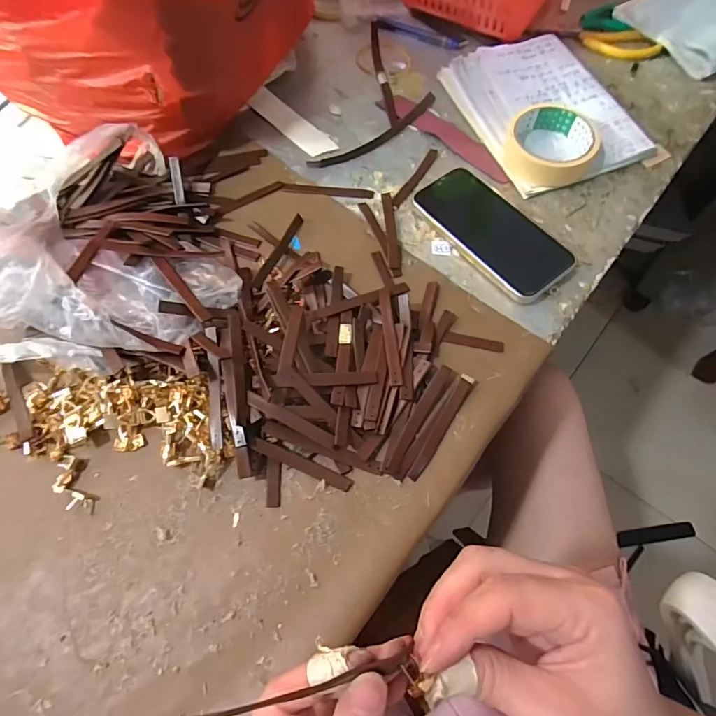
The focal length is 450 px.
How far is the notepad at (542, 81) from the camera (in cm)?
50.6
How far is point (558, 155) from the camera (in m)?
0.453
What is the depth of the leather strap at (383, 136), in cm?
49.2
